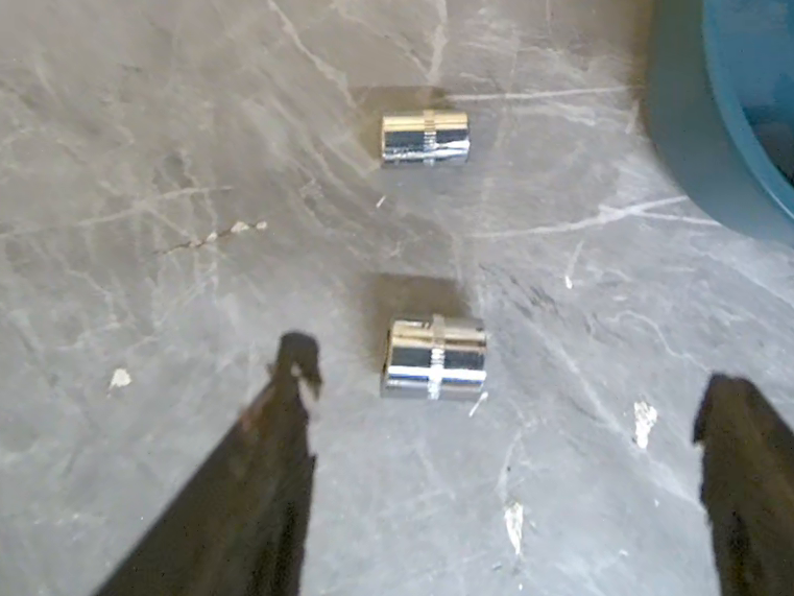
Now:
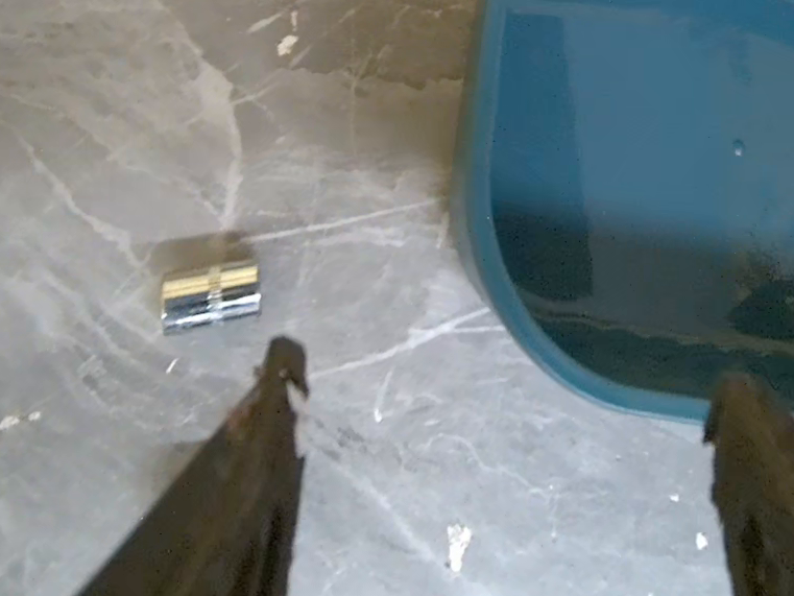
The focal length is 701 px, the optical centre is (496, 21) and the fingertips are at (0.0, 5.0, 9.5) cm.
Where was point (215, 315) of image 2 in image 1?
[428, 155]
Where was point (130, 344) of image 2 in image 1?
[345, 176]
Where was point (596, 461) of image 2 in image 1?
[783, 367]
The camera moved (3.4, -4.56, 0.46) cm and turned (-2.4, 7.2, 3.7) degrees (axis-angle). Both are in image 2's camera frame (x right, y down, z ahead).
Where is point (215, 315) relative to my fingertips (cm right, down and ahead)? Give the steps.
Match in image 1: (428, 155)
Lens distortion: small
Without the rotation = (428, 155) rotated by (2.4, -7.2, -3.7) degrees = (346, 134)
Shift in y = 134 - 315 = -181 px
Pixels from centre = 134 - 21 = 113 px
Depth = (focal length * move down - pixels from centre * move ahead) / shift = (701 * (-4.56) - 113 * 0.46) / (-181) = (-3196.56 - 51.98) / (-181) = -3248.54 / (-181) = 17.9 cm
Right of the camera ≈ -7.2 cm
Down from the camera ≈ 7.1 cm
Offset = (right, down, depth) - fingertips = (-7.2, 7.1, 17.9) - (0.0, 5.0, 9.5) = (-7.2, 2.1, 8.4) cm
Between the fingers? no
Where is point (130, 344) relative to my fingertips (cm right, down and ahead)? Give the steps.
Match in image 1: (345, 176)
Lens distortion: small
Without the rotation = (345, 176) rotated by (2.4, -7.2, -3.7) degrees = (261, 163)
Shift in y = 163 - 344 = -181 px
Pixels from centre = 163 - 21 = 142 px
Depth = (focal length * move down - pixels from centre * move ahead) / shift = (701 * (-4.56) - 142 * 0.46) / (-181) = (-3196.56 - 65.32) / (-181) = -3261.88 / (-181) = 18.0 cm
Right of the camera ≈ -9.4 cm
Down from the camera ≈ 7.8 cm
Offset = (right, down, depth) - fingertips = (-9.4, 7.8, 18.0) - (0.0, 5.0, 9.5) = (-9.4, 2.8, 8.5) cm
Between the fingers? no
